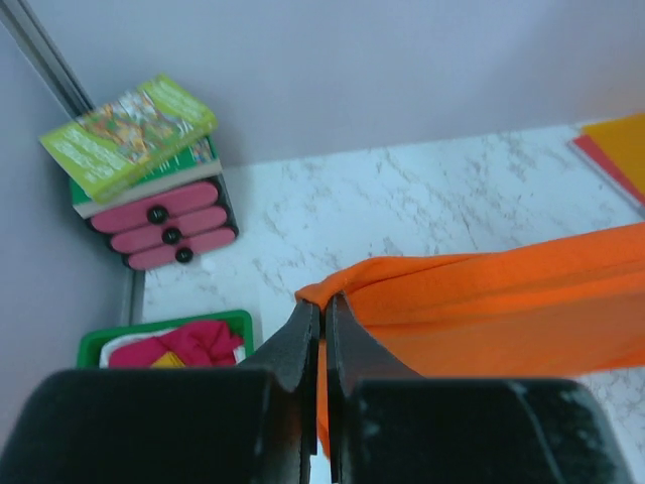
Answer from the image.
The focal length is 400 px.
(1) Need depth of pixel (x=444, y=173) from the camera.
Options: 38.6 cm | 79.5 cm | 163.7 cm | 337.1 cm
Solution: 79.5 cm
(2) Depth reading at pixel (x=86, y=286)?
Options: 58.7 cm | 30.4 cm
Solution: 58.7 cm
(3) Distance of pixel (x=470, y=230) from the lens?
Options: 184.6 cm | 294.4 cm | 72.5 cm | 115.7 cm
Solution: 72.5 cm
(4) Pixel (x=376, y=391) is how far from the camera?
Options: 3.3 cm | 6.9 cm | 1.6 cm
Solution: 3.3 cm
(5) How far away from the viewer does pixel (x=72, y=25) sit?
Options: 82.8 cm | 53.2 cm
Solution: 53.2 cm
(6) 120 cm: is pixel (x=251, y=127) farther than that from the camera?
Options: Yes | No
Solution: No
